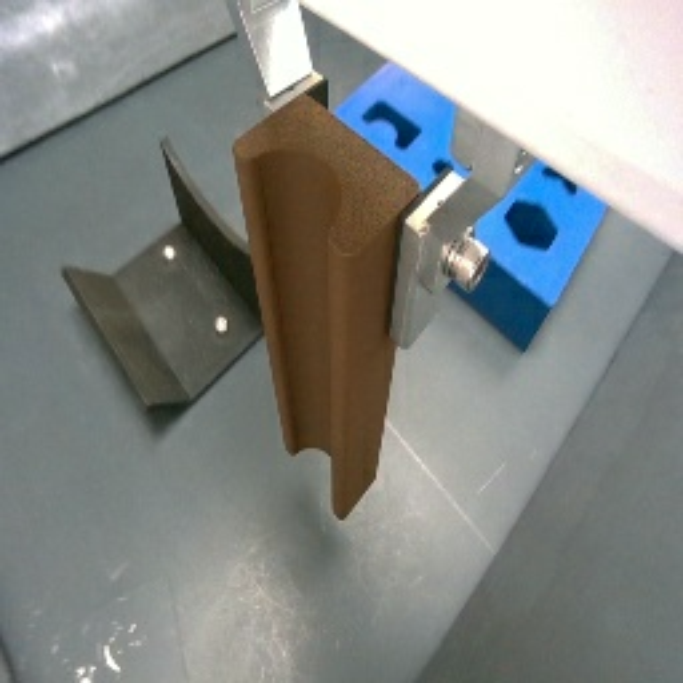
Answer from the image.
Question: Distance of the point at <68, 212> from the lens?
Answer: Around 38.6 cm

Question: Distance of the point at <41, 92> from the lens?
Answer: Around 41.5 cm

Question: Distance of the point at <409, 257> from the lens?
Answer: Around 10.8 cm

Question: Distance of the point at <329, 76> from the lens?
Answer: Around 49.0 cm

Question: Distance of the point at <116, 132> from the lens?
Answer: Around 43.4 cm

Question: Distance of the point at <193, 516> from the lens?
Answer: Around 28.1 cm

